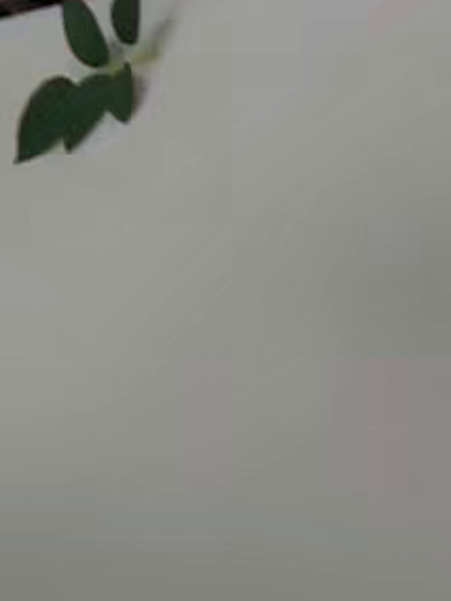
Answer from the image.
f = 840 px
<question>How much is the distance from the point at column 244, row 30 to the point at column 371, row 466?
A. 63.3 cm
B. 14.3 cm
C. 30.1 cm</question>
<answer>C</answer>
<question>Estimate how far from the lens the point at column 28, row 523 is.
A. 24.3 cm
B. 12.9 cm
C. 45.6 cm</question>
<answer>C</answer>
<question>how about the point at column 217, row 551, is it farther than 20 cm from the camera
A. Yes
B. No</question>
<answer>A</answer>
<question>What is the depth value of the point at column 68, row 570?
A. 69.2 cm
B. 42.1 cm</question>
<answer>B</answer>
